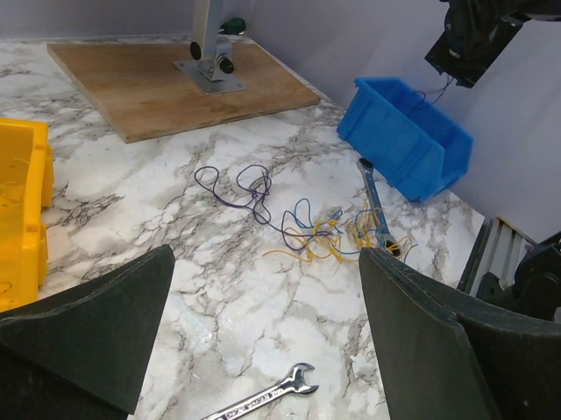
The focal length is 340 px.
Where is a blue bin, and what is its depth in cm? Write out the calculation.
Location: (417, 148)
Edges: (355, 97), (456, 181)
Size in pixels = √((456 - 355)² + (181 - 97)²) = 131 px
True size ≈ 24.1 cm
Depth = focal length · true size / size in pixels = 340 · 24.1 / 131 = 62.5 cm
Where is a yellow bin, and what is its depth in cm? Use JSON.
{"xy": [31, 168], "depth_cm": 27.4}
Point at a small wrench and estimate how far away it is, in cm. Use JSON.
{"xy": [293, 384], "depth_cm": 31.7}
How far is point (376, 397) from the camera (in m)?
0.342
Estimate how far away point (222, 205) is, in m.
0.436
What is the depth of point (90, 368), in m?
0.084
